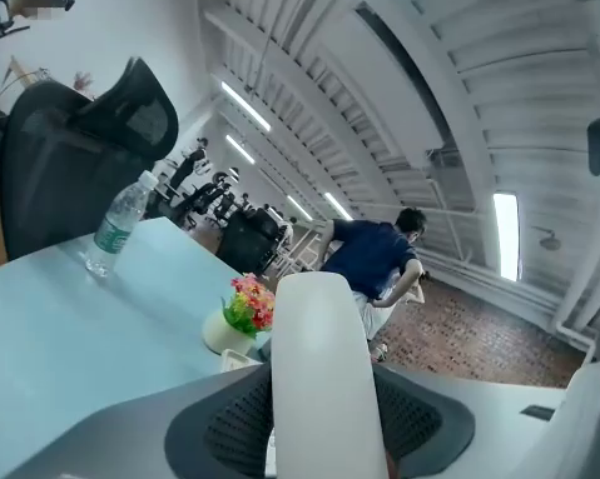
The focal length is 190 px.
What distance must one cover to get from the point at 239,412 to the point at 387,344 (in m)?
3.419

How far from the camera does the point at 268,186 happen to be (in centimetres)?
516.1

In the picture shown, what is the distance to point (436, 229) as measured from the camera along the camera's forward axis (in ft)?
9.341

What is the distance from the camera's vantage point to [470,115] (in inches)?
40.07

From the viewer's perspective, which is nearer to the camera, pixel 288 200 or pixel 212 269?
pixel 212 269

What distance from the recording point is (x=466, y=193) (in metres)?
1.806

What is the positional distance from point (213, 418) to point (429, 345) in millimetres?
3300

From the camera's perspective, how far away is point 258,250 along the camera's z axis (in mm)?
1643

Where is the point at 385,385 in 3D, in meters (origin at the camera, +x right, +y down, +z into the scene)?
(0.041, 0.073, 0.071)

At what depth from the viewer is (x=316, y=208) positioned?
508.9 centimetres

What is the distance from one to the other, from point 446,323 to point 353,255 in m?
2.559

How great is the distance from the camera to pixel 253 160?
4.865m

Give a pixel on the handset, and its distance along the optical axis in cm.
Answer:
(326,428), 6.1 cm

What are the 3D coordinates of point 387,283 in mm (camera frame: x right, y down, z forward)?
(492, 240, 969)

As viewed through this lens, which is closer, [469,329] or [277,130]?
[469,329]

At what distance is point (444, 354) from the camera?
1.951 m

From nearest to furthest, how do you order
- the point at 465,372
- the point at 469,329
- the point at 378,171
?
the point at 465,372
the point at 469,329
the point at 378,171

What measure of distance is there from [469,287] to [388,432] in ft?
10.520
